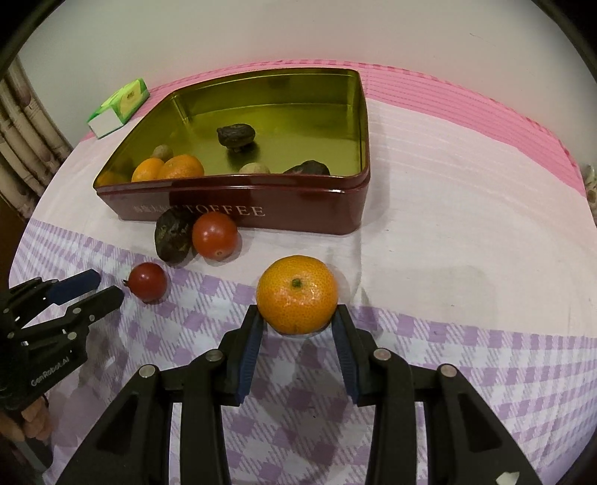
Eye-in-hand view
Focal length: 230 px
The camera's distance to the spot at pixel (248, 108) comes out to 24.2 cm.
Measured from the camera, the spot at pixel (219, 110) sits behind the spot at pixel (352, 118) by 3.8 cm.
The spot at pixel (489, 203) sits 14.7 cm from the camera.
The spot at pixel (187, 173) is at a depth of 16.0 cm.
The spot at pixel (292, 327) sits 10.7 cm from the camera.
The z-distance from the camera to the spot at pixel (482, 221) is 14.1 cm.
